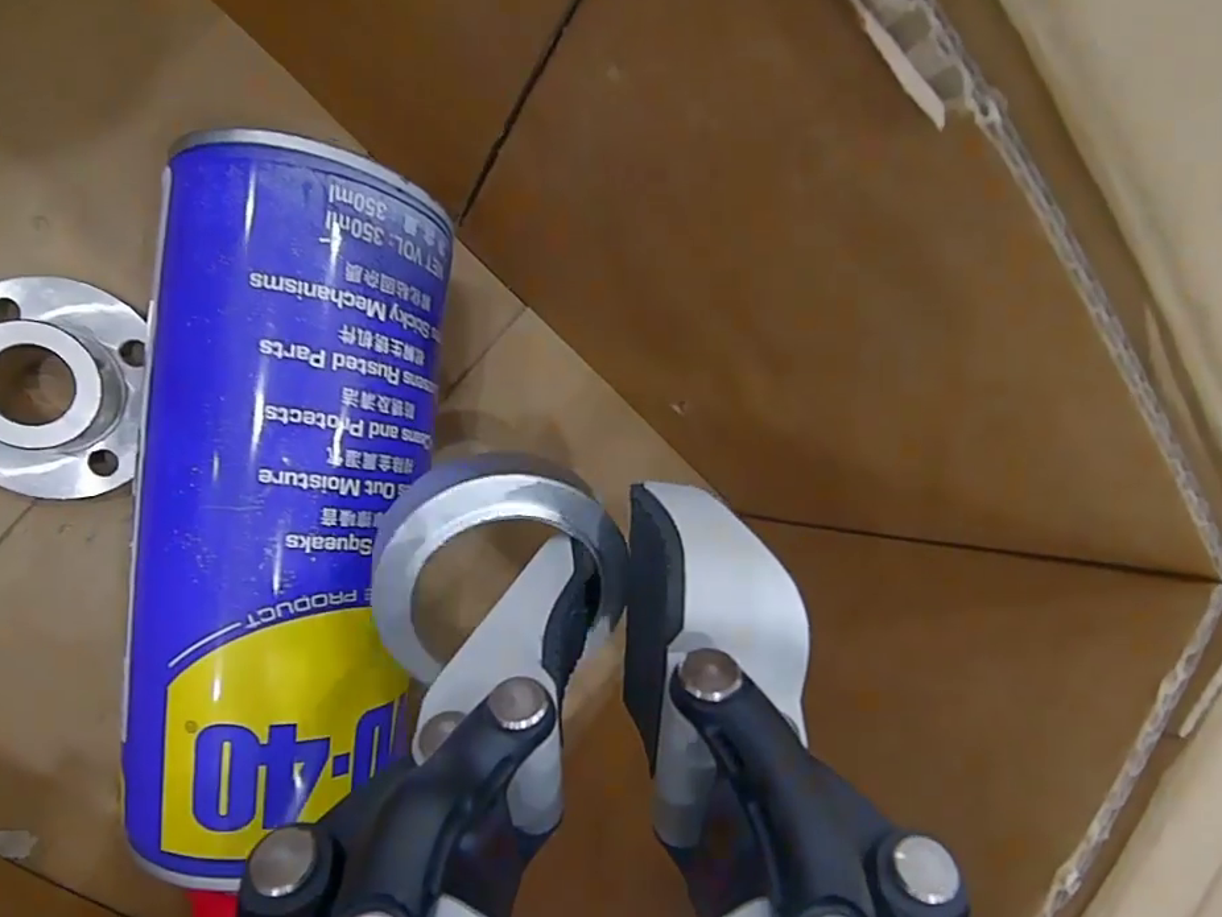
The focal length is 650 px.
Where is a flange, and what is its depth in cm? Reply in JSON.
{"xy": [40, 367], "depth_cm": 16.8}
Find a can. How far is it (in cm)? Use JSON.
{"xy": [304, 265], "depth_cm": 14.7}
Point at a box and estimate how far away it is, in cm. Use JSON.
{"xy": [1007, 197], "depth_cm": 8.8}
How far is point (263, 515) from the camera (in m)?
0.144
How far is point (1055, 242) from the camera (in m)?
0.090
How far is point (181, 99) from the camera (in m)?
0.174
